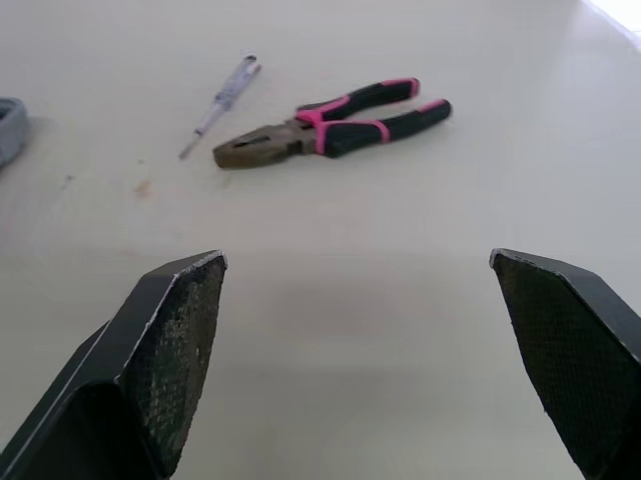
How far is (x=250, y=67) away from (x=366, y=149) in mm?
141

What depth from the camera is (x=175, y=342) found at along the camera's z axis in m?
0.07

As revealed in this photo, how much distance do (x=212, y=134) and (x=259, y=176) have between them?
59mm

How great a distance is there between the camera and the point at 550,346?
0.247 ft

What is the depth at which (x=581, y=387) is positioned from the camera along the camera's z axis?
0.218 ft

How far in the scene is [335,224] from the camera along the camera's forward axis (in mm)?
197

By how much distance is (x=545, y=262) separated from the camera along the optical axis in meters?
0.08

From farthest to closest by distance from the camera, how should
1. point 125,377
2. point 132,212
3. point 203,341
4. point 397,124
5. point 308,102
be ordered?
point 308,102 → point 397,124 → point 132,212 → point 203,341 → point 125,377

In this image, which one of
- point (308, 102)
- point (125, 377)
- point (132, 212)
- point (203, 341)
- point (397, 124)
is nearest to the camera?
point (125, 377)

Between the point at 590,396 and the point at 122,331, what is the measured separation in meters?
0.08

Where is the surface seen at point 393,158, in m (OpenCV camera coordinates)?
(0.042, -0.051, 0.239)

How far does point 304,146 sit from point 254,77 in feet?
0.41

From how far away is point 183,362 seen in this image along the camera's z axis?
0.236 ft

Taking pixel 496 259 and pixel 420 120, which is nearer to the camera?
pixel 496 259

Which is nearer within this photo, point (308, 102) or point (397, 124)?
point (397, 124)

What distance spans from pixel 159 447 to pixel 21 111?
0.24m

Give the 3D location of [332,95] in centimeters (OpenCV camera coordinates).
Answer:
(0.6, -11.2, 29.6)

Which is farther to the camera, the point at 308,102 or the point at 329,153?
the point at 308,102

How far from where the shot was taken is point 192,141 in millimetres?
250

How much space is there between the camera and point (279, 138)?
0.22 metres

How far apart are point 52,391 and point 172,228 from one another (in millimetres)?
146

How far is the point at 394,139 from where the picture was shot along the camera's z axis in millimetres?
240

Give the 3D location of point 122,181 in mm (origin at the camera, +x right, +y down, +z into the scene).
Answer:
(-116, -34, 219)
